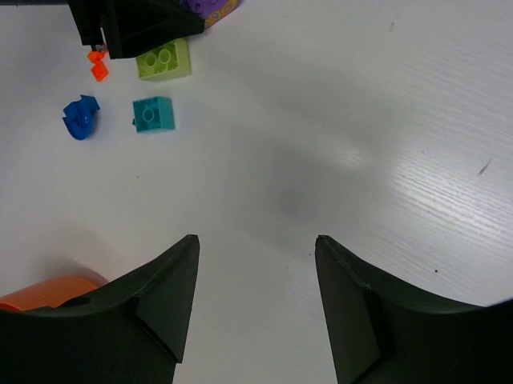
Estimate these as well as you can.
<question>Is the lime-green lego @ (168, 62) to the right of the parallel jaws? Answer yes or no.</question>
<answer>no</answer>
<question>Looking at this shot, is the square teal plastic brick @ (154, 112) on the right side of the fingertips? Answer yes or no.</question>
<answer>no</answer>
